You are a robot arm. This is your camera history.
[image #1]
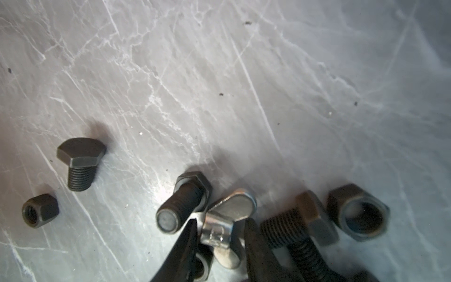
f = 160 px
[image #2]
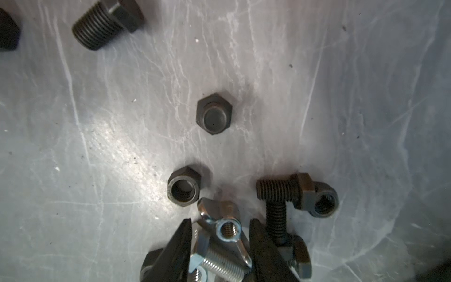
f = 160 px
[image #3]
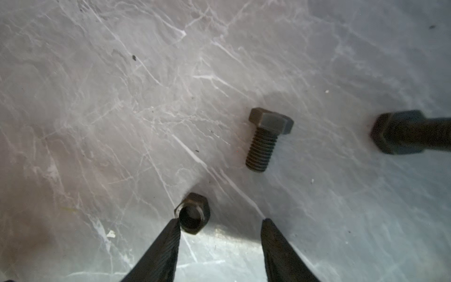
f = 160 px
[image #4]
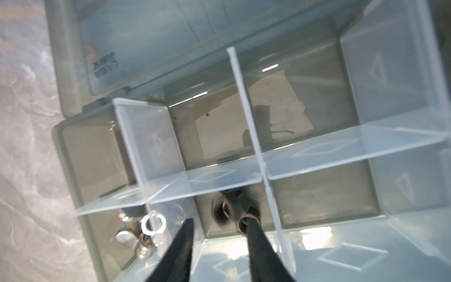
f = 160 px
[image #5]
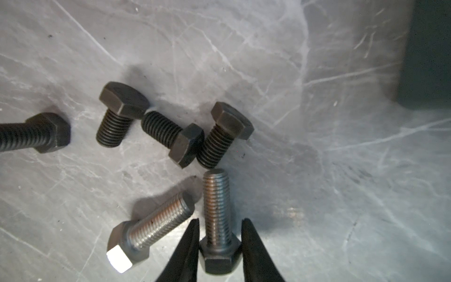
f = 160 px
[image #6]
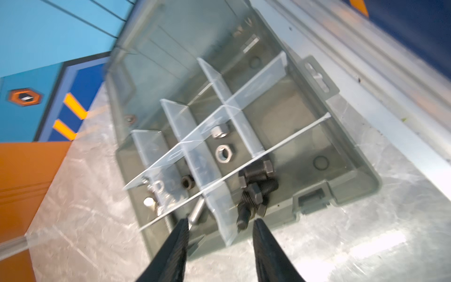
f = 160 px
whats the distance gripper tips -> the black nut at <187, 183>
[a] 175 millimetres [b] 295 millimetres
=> a
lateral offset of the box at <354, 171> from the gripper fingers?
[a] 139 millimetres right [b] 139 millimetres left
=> a
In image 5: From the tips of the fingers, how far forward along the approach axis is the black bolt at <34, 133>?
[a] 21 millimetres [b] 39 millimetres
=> a
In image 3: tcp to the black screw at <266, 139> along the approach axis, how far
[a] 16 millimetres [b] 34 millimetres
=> a
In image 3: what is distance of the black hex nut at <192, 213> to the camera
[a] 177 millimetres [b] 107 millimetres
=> b
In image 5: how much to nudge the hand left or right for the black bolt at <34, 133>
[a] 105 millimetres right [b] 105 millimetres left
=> b
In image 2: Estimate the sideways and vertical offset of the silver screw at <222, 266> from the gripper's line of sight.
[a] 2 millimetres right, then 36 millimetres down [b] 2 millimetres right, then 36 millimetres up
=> a
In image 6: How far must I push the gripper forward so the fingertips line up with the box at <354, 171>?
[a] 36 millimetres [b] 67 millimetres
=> b
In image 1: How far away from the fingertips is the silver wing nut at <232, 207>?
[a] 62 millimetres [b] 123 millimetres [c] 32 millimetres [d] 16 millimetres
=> d
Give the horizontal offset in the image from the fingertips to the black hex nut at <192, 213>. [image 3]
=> 18 millimetres left.
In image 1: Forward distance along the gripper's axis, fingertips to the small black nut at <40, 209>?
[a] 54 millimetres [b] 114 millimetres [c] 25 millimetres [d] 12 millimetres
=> c
